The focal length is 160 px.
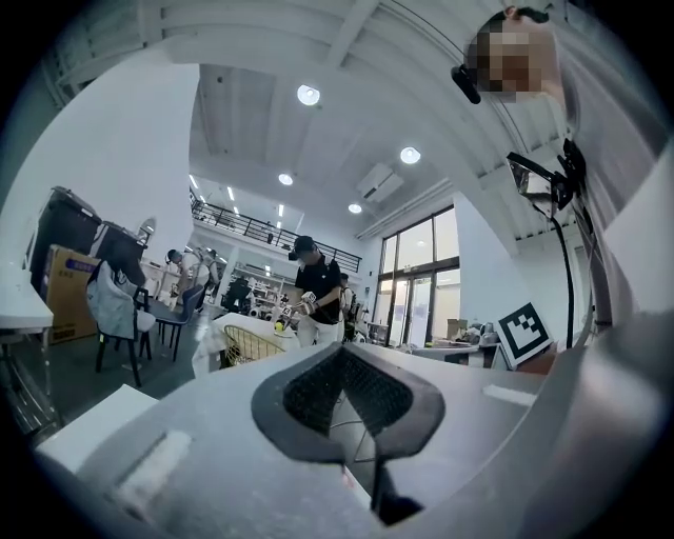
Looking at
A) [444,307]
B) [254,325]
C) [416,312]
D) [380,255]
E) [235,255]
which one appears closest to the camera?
[254,325]

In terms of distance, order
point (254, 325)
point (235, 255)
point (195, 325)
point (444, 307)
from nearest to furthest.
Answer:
point (254, 325), point (195, 325), point (444, 307), point (235, 255)

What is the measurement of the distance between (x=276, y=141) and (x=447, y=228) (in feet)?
20.471

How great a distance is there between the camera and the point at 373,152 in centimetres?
424.0

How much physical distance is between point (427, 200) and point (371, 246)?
10.471 feet

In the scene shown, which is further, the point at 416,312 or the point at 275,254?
the point at 275,254

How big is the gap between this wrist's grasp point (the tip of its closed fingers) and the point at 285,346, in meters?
1.085

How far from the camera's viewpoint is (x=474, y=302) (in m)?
2.672

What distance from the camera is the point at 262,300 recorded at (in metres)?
5.707

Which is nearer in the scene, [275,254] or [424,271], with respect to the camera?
[424,271]

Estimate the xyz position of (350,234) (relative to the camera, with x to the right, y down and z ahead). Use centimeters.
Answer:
(50.3, -153.5, 755.6)

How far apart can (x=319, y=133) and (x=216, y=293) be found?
6.294m

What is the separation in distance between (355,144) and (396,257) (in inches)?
162.12

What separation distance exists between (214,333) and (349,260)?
6.488 m

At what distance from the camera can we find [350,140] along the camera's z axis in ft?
13.354

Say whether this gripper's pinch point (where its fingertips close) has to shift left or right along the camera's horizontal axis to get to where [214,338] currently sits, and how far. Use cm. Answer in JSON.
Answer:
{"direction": "left", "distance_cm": 81.6}

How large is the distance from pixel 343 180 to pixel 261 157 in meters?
3.343

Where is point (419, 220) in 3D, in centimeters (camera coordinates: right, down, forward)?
(288.1, -164.6, 528.9)

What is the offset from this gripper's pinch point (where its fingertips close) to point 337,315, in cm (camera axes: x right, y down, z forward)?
(-2.7, 38.9, 128.0)

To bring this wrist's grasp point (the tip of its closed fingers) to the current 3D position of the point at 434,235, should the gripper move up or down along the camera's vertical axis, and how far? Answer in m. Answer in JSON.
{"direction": "up", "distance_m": 1.016}

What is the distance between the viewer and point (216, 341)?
2.703 ft

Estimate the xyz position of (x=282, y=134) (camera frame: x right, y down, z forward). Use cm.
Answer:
(-186.2, -432.4, 417.2)

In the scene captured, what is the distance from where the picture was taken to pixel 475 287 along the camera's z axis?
2.740 metres

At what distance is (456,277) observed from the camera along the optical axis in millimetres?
3574

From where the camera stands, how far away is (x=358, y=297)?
6675mm

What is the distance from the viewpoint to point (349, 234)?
754.3 cm

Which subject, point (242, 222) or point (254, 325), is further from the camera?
point (242, 222)
